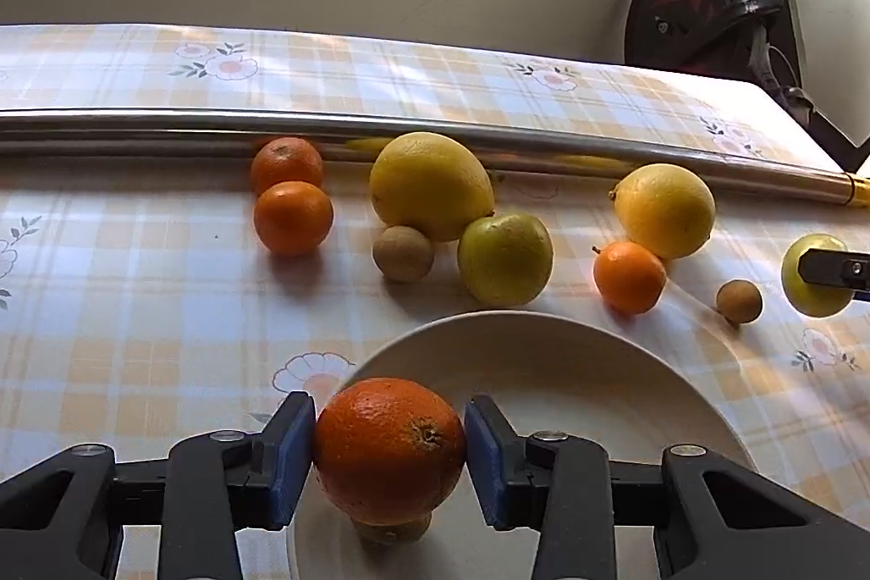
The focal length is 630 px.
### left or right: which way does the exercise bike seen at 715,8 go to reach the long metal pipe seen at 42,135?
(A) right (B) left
B

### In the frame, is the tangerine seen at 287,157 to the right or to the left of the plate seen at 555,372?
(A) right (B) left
B

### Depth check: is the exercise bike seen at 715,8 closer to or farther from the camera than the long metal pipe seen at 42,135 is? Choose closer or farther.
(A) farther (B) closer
A

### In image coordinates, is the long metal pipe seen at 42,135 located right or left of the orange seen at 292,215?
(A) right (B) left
B

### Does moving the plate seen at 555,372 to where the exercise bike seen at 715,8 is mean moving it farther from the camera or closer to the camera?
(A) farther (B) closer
A

